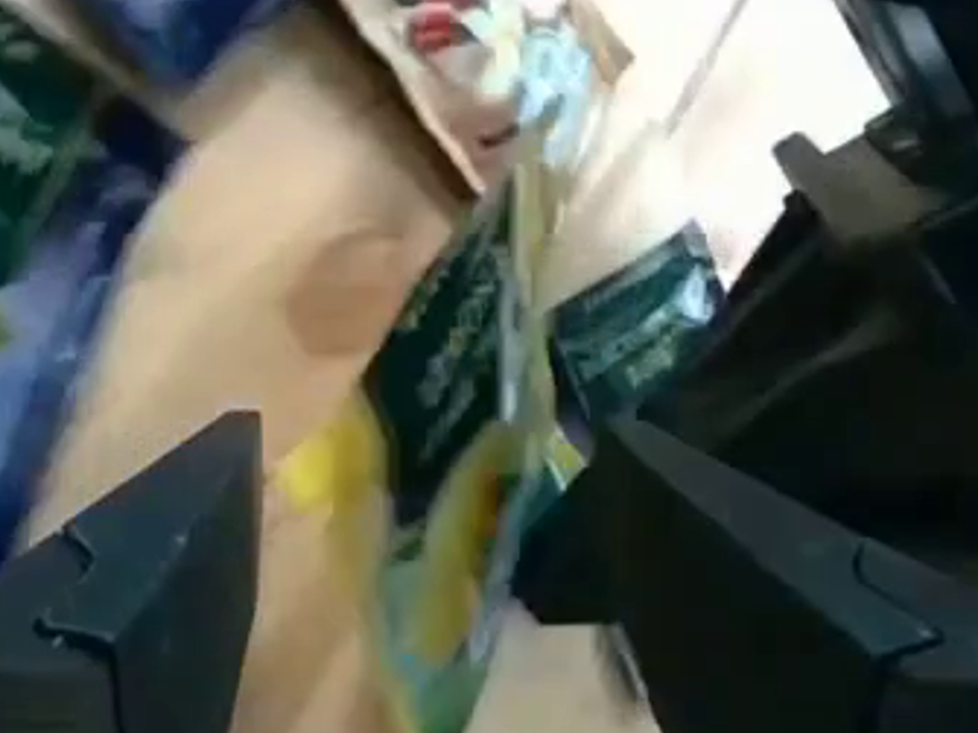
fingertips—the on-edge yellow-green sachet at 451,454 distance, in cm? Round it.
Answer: Something like 2 cm.
